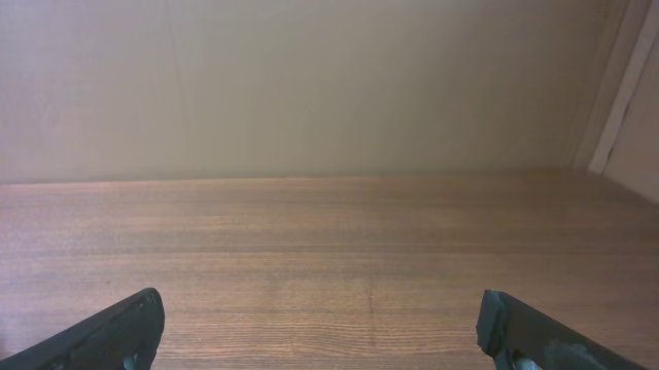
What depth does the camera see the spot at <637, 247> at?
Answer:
42.1 centimetres.
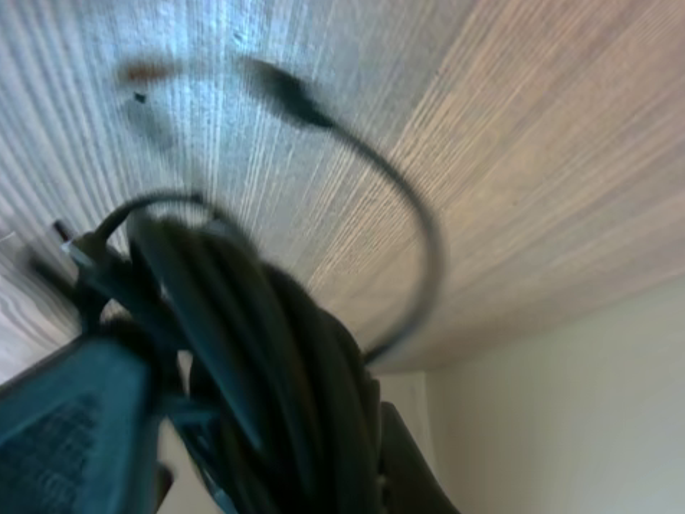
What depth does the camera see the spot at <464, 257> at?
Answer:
37.0 centimetres.
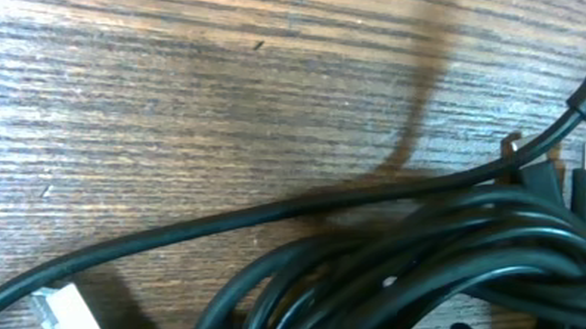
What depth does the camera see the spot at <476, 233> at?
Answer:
9.3 centimetres.
